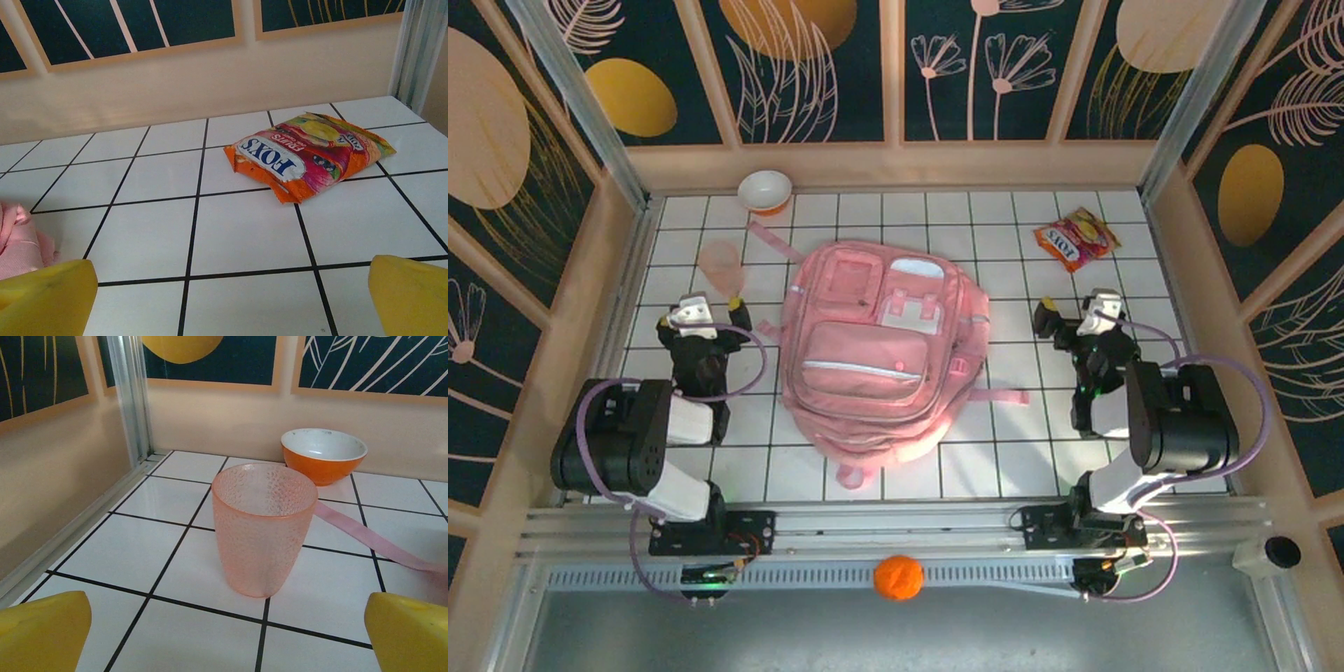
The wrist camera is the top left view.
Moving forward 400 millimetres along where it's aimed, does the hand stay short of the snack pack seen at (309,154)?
No.
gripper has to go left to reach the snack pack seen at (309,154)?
No.
